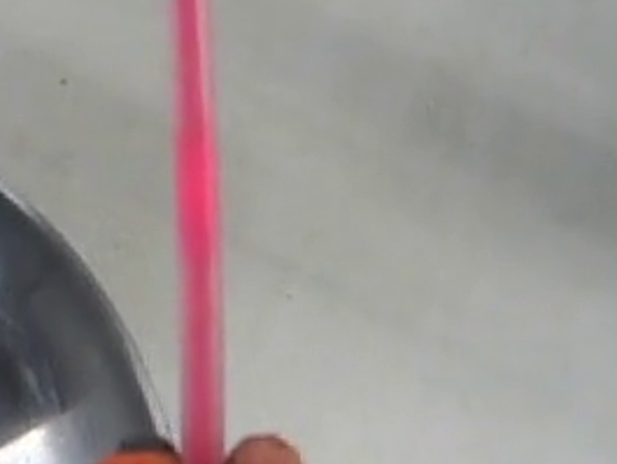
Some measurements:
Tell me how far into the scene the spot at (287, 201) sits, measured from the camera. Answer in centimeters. Estimated at 34.6 cm.
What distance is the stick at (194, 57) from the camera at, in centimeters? 34.5 cm or so.
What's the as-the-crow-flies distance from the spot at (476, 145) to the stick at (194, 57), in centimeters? Roughly 9.7 cm in a straight line.
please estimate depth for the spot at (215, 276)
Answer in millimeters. I'd estimate 325 mm.
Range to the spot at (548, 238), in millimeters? 375 mm, roughly.
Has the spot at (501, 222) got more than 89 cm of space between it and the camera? no
